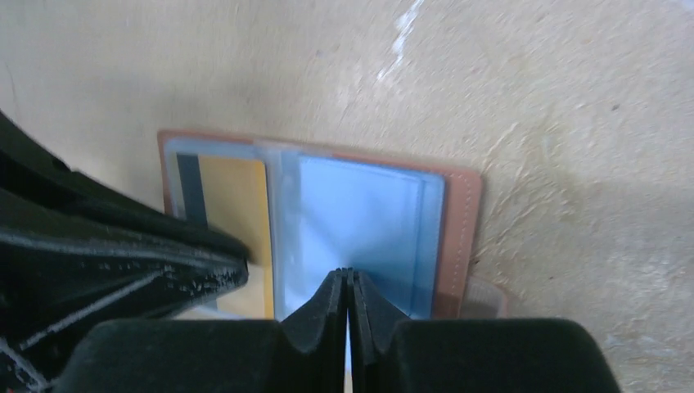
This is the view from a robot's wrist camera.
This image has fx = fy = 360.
### Does the camera see the point at (x=219, y=198) at a greater distance than the point at (x=557, y=217)?
yes

### Which is nearer in depth, the point at (x=526, y=372) or the point at (x=339, y=332)? Answer in a sentence.
Of the point at (x=526, y=372) and the point at (x=339, y=332), nearest the camera position is the point at (x=526, y=372).

### Is it the point at (x=171, y=125) or the point at (x=473, y=308) that's farther from the camera? Answer in a sentence.
Ranking the point at (x=171, y=125) and the point at (x=473, y=308) by depth, the farther comes out as the point at (x=171, y=125).

### What's the camera depth reading for the point at (x=277, y=93)? Give it in cm. Round it. Answer in a sentence.
From the lens, the point at (x=277, y=93) is about 15 cm away.

### what is distance between the point at (x=219, y=198) and the point at (x=171, y=125)
Give it in cm. Round it. Answer in a sentence.
The point at (x=219, y=198) and the point at (x=171, y=125) are 5 cm apart.

### Find the real distance, not the image one, between the point at (x=473, y=308) and the point at (x=339, y=332). Give it in cm. Round it. Answer in a sentence.
As the crow flies, the point at (x=473, y=308) to the point at (x=339, y=332) is 8 cm.

